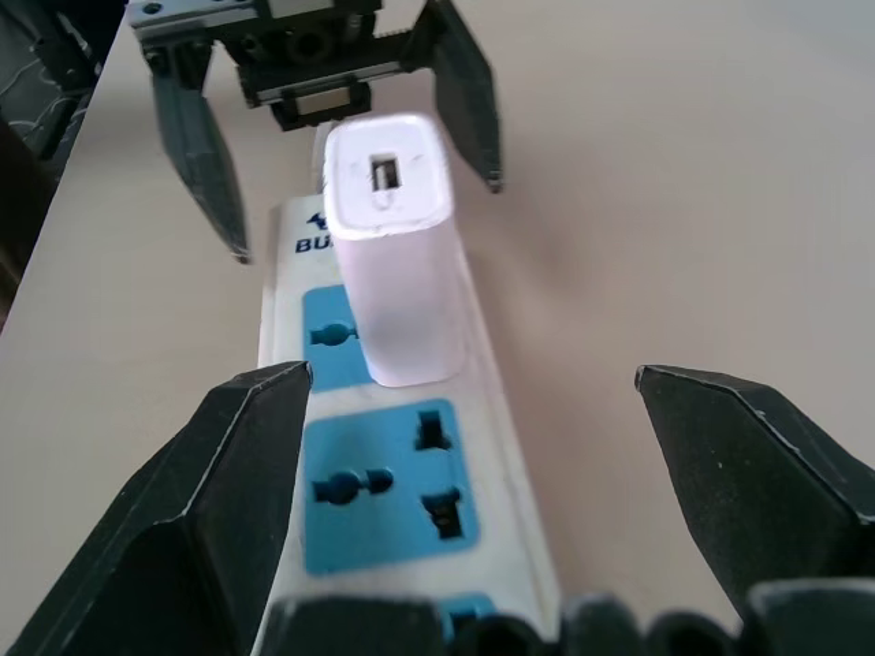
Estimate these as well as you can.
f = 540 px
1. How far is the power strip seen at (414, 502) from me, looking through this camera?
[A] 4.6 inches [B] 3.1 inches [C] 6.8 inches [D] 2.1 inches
A
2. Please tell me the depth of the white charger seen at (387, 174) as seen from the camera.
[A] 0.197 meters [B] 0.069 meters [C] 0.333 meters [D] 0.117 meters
D
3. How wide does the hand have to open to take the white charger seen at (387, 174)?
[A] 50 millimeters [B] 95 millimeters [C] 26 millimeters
C
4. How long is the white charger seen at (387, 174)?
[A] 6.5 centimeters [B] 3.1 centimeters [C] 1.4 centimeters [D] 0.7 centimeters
A
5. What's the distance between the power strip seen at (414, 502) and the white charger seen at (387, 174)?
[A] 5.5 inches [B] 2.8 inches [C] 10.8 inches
B
